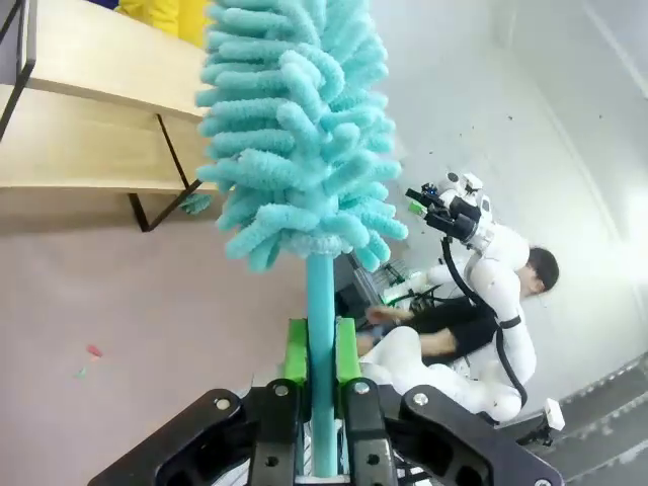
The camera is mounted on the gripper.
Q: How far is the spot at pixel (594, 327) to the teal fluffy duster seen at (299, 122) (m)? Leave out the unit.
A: 4.10
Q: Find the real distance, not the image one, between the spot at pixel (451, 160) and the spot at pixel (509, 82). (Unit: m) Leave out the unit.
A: 1.01
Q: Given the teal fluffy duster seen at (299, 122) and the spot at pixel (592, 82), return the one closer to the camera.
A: teal fluffy duster seen at (299, 122)
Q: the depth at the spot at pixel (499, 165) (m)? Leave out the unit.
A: 3.21
